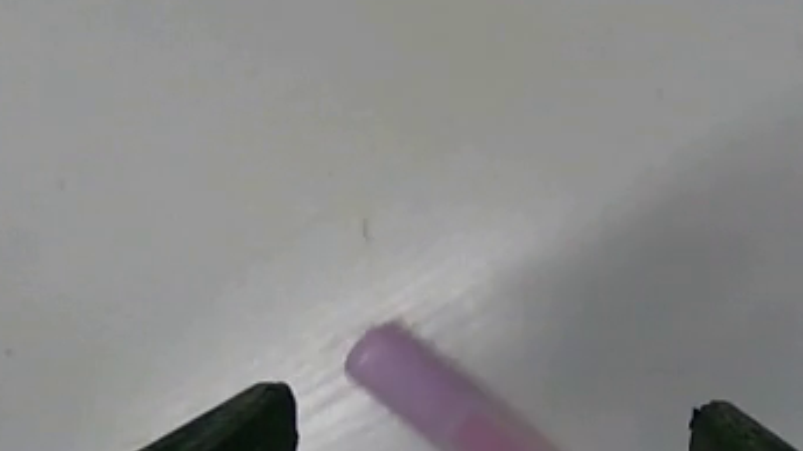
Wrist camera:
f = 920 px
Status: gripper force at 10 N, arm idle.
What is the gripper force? 10 N
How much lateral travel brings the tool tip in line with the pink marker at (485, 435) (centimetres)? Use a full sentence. The side offset from the fingertips to the pink marker at (485, 435) works out to 0.9 cm left.
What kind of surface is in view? A plain, pale grey surface
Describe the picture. A blurry pink and purple cylindrical object, possibly a marker, lies on a pale surface between two dark gripper fingertips.
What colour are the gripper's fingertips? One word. Black
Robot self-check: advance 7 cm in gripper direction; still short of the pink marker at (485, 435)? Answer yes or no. Yes.
